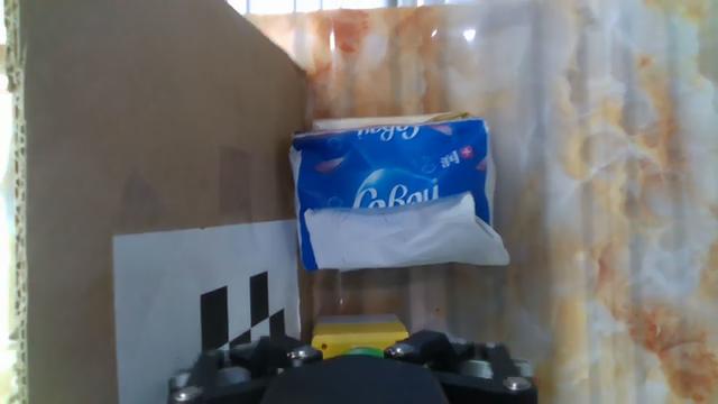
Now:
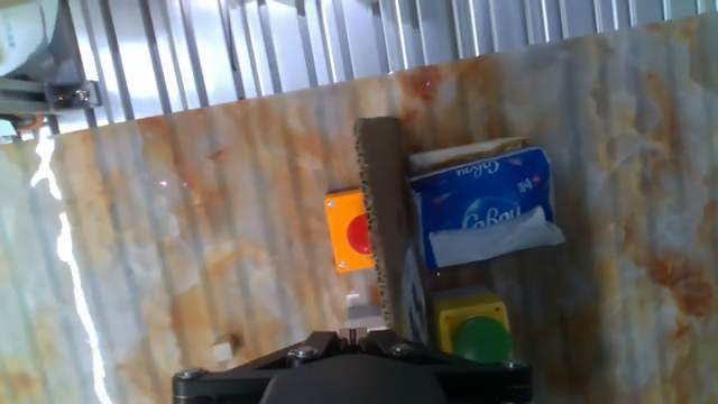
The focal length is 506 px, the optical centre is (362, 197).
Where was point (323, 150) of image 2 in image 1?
hidden
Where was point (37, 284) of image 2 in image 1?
out of view
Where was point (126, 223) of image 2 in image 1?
out of view
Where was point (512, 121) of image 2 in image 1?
[456, 96]
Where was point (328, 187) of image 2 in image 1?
hidden
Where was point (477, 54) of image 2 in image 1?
[420, 3]
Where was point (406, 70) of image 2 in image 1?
[326, 11]
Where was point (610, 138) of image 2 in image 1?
[586, 136]
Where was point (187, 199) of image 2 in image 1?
hidden
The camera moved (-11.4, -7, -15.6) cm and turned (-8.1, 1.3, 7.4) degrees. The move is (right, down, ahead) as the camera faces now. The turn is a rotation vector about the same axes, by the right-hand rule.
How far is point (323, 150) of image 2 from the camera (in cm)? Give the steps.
In image 1: hidden, so can't triangulate
Estimated depth ≈ 56.2 cm
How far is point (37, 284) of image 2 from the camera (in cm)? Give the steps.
In image 1: out of view, so can't triangulate
Estimated depth ≈ 56.0 cm
